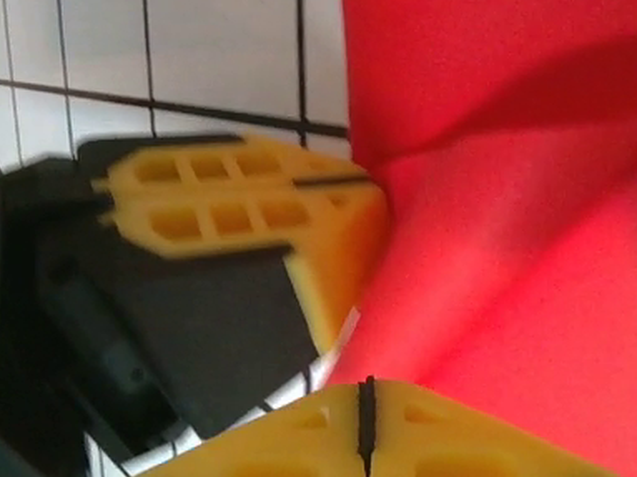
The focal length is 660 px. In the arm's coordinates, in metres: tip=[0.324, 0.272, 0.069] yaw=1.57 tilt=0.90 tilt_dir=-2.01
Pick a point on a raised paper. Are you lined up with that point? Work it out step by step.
Raised paper: at (569, 323)
Going straight down, the gripper lands at: (581, 325)
Error right in the picture ~ -0.003 m
Error up in the picture ~ 0.000 m
Picture right, in the arm's axes = (cos(yaw), sin(yaw)) = (cos(1.57), sin(1.57)) = (0.001, 1.000)
Picture up, in the arm's axes = (-sin(yaw), cos(yaw)) = (-1.000, 0.001)
Move = error right * picture right + error up * picture up = -0.003 * (0.001, 1.000) + 0.000 * (-1.000, 0.001) = (0.000, -0.003) m
New position = tip + move = (0.324, 0.272) + (0.000, -0.003) = (0.324, 0.269) m
Length of the move = sqrt(0.000**2 + (-0.003)**2) = 0.003 m
Lined up (within 0.02 m)? 0.003 < 0.02, so yes
